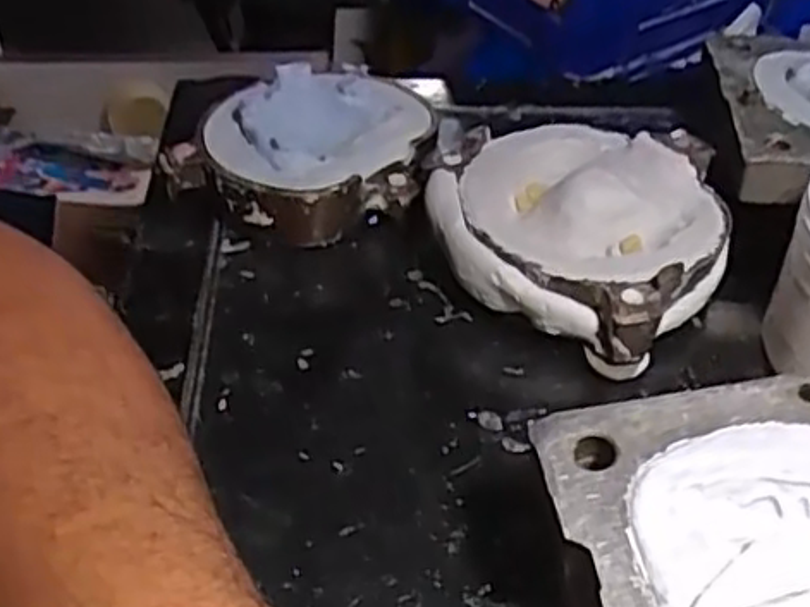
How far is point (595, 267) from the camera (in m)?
0.36
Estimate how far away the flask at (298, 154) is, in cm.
41.4
